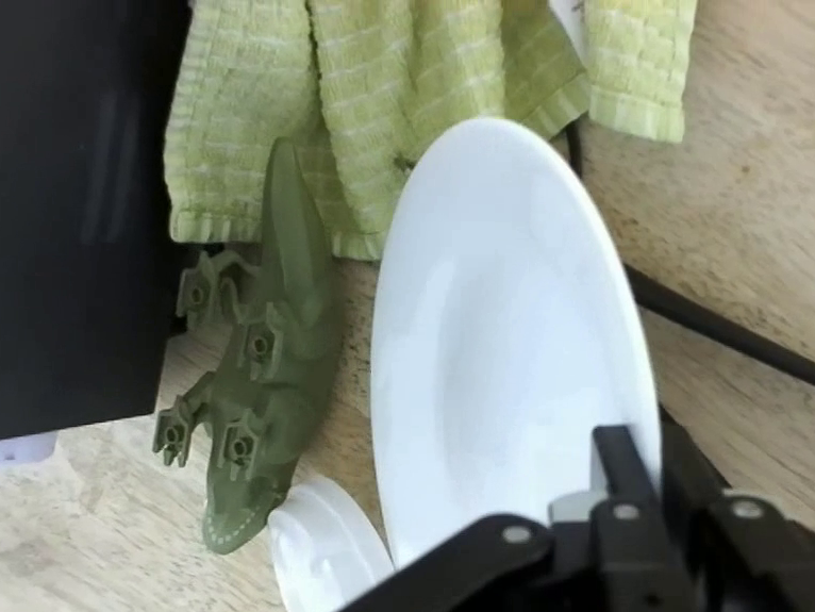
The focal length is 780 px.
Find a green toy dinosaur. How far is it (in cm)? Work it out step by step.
Pixel: (265, 288)
Opposite edges: (219, 553), (291, 144)
Size in the image = √((291 - 219)² + (553 - 144)²) = 415 px
Actual size ≈ 16.9 cm
Depth = focal length · actual size / size in the image = 780 · 16.9 / 415 = 31.8 cm
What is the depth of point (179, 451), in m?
0.324
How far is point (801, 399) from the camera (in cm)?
28.7
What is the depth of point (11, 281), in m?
0.237
